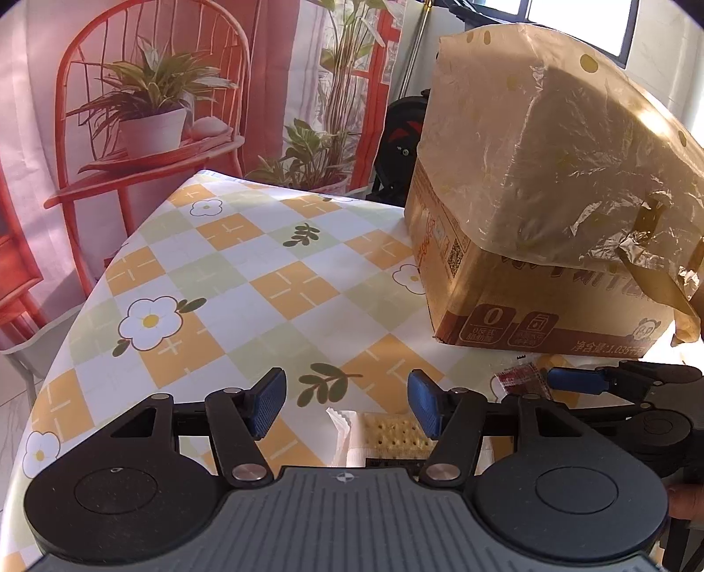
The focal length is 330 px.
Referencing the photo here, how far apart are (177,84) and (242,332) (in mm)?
539

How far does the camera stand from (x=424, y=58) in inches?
46.28

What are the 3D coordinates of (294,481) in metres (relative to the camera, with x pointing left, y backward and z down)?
(0.010, -0.057, 0.036)

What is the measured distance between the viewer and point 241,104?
597 mm

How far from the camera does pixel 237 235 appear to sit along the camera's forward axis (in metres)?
0.32

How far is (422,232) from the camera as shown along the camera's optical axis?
0.31 metres

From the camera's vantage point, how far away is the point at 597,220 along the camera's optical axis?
0.16 m

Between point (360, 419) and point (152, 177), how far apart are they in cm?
62.5

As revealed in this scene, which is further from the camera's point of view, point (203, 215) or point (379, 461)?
point (203, 215)

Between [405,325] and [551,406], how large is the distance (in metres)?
0.18

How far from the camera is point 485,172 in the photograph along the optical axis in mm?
174

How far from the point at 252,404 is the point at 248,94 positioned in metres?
0.70

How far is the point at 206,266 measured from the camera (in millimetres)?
277

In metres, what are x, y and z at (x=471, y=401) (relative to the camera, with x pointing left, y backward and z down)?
(-0.039, -0.093, 0.032)

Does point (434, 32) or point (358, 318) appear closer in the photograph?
point (358, 318)

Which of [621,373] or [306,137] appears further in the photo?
[306,137]

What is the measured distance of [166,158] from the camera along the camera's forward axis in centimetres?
54.5

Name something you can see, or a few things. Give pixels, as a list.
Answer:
- clear-wrapped pale cracker packet (390,434)
